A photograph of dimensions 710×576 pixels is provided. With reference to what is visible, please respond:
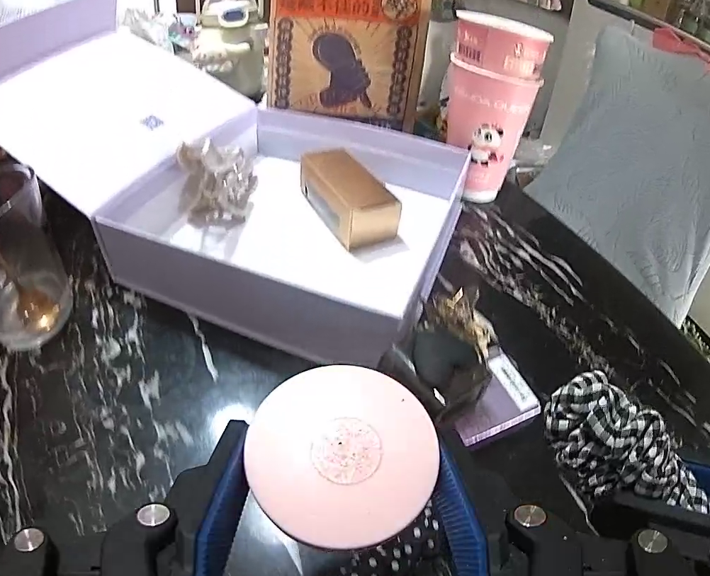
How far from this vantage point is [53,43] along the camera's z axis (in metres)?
0.320

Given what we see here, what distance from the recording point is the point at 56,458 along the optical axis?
0.193 metres

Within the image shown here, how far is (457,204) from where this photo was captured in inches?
13.71

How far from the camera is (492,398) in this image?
0.233m

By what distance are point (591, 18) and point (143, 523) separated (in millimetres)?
1909

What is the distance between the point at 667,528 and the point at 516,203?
37.8cm

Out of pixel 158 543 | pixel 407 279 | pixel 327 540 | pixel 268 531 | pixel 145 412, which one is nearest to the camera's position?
pixel 158 543

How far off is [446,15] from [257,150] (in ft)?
6.499

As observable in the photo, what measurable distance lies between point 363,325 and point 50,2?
0.605 metres

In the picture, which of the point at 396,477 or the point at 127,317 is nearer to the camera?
the point at 396,477

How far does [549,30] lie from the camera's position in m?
1.774

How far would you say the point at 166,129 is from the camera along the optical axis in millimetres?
335

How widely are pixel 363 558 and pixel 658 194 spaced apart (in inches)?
33.37

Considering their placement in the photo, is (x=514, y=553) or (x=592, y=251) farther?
(x=592, y=251)

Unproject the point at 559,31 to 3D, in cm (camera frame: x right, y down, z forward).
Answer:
(102.8, -130.2, 173.3)

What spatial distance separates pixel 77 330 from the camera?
26.1cm

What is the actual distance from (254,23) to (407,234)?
1.299 feet

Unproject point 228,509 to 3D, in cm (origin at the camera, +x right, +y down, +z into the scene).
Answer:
(-2.8, 4.9, 8.5)

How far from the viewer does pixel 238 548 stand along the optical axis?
176 mm

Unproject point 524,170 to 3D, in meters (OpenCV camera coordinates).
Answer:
(0.677, -0.477, 1.606)

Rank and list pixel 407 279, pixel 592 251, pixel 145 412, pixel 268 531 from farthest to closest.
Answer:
pixel 592 251
pixel 407 279
pixel 145 412
pixel 268 531

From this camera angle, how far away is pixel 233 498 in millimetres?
90

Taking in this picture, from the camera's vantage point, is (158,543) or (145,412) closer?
(158,543)
